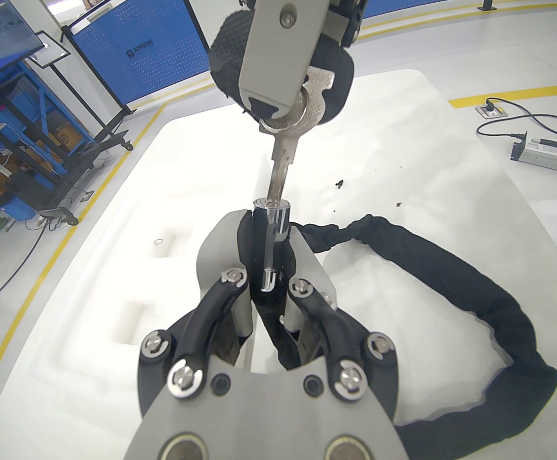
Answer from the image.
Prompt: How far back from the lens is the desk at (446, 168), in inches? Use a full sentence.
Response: In this image, the depth of the desk at (446, 168) is roughly 10.3 inches.

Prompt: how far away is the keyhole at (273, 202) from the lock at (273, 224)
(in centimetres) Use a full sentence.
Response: The vector from the lock at (273, 224) to the keyhole at (273, 202) has a length of 1.2 centimetres.

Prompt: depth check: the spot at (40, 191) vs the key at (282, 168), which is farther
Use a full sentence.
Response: As for the spot at (40, 191) and the key at (282, 168), the farther away is the spot at (40, 191).

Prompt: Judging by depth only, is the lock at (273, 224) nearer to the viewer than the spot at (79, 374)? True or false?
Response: True.

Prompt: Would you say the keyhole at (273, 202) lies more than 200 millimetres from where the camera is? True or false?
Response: False.

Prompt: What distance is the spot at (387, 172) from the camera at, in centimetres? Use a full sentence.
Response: From where the picture was taken, the spot at (387, 172) is about 27.9 centimetres away.

